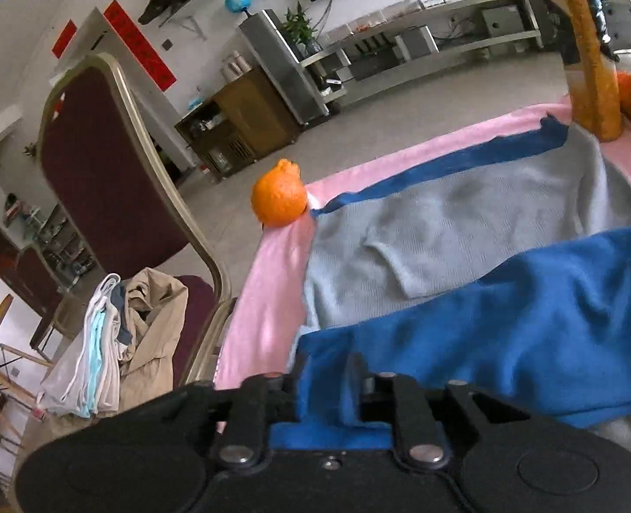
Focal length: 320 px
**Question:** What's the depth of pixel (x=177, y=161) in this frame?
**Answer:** Around 354.7 centimeters

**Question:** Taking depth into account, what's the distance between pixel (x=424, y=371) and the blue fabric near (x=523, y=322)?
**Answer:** Around 7.9 centimeters

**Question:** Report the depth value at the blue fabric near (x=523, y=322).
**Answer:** Around 18.8 centimeters

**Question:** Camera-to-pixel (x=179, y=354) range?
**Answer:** Around 39.4 centimeters

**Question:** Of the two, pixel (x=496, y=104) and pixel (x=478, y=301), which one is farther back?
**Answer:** Pixel (x=496, y=104)

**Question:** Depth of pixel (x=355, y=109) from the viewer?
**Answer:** Around 208.5 centimeters

